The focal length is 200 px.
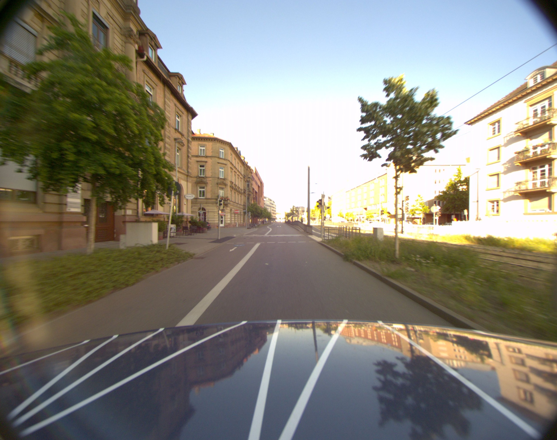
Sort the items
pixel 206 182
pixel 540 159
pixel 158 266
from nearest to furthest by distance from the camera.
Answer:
pixel 158 266 < pixel 540 159 < pixel 206 182

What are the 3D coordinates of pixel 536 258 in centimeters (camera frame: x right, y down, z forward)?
(1150, 163, 877)

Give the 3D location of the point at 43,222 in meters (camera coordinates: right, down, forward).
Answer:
(-10.07, -0.01, 8.33)

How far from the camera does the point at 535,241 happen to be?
1011 cm

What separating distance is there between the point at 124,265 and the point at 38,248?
6.22 metres

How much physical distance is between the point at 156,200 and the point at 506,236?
20.0 metres

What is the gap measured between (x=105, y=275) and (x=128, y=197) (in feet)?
8.22

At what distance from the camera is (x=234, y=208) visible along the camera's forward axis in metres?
40.7

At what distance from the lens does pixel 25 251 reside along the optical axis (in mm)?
7925

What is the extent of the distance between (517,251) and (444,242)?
4.21 meters

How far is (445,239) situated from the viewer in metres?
14.9

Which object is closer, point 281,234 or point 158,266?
point 158,266

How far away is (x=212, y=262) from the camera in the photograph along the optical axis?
315 inches

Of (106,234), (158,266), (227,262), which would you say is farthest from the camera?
(106,234)

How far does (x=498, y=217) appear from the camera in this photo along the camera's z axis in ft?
75.8

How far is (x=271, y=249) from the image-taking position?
10.8 meters

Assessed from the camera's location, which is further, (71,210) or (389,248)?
(71,210)

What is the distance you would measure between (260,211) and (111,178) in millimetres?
49207

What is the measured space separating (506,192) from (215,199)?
39.2m

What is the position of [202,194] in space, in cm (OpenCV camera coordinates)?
(-1366, -489, 3487)

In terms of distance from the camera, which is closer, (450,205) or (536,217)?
(536,217)

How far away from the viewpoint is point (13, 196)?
7742mm

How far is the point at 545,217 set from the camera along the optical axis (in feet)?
62.1
